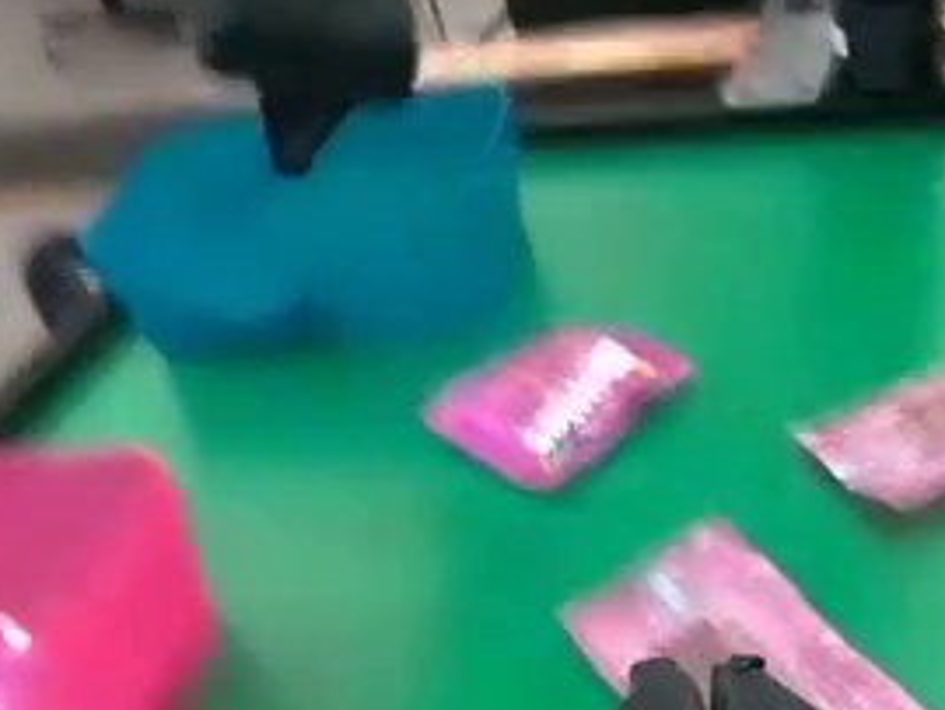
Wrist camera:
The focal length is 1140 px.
Q: Tell me how wide the pale pink packet near 547,403 is. [cm] Just the number.
A: 8.9
